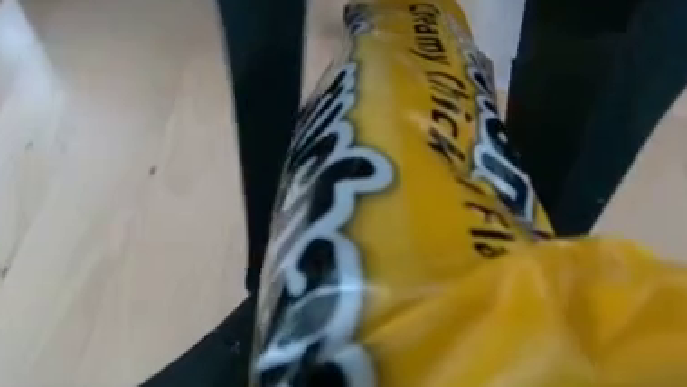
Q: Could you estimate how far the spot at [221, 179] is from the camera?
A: 257 millimeters.
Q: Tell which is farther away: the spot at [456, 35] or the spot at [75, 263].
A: The spot at [75, 263].
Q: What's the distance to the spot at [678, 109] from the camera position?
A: 265 millimeters.
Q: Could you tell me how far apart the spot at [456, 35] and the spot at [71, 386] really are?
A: 187 millimeters.
